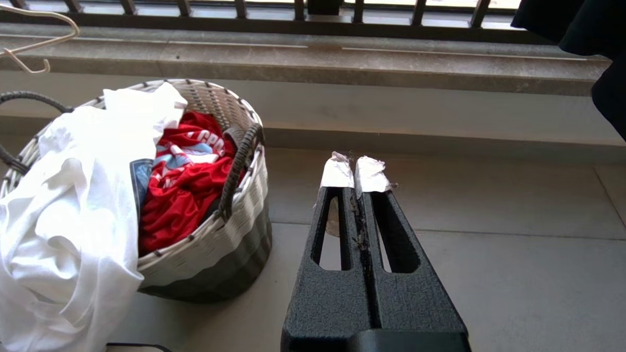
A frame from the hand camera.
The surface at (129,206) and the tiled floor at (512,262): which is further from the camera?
the tiled floor at (512,262)
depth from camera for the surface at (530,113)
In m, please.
about 0.848 metres
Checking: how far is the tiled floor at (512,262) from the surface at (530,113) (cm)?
about 38.7 centimetres
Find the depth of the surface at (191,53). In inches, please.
about 32.4 inches
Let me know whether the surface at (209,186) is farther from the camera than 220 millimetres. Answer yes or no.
yes
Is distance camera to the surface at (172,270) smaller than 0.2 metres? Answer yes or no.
no
